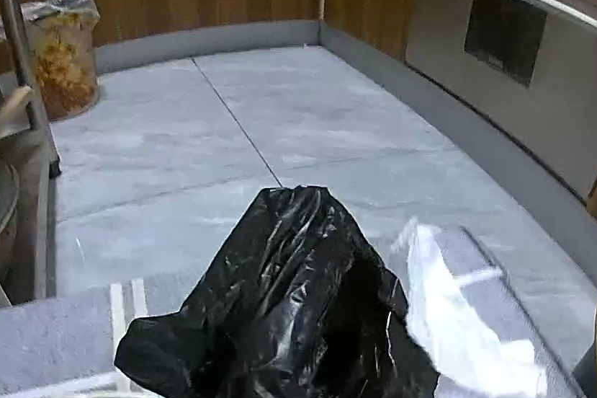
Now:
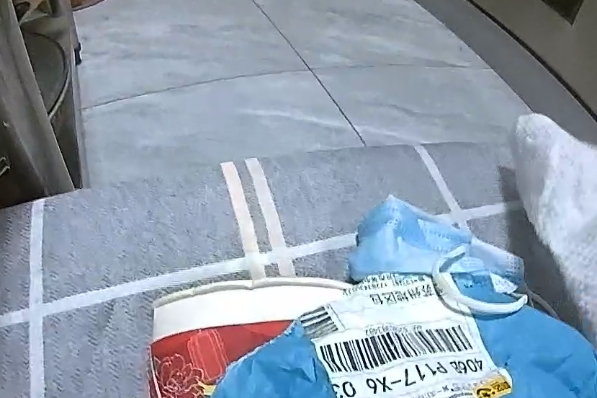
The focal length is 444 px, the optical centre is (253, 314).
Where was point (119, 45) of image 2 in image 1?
[95, 157]
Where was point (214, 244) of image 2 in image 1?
[92, 359]
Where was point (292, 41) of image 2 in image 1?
[256, 144]
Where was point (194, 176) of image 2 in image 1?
[86, 298]
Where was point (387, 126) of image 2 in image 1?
hidden
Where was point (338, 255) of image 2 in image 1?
hidden
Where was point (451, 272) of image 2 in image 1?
hidden
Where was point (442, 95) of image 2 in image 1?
[404, 184]
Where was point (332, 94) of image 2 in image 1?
hidden
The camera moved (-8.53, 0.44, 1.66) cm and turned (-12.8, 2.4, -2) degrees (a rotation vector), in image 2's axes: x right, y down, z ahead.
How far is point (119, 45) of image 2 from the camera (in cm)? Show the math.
Match in image 1: (95, 157)
Lens distortion: too large to triangulate
Depth by eye ≈ 70.9 cm
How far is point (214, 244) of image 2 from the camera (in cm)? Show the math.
Match in image 1: (92, 359)
Lens distortion: too large to triangulate
Depth by eye ≈ 22.7 cm
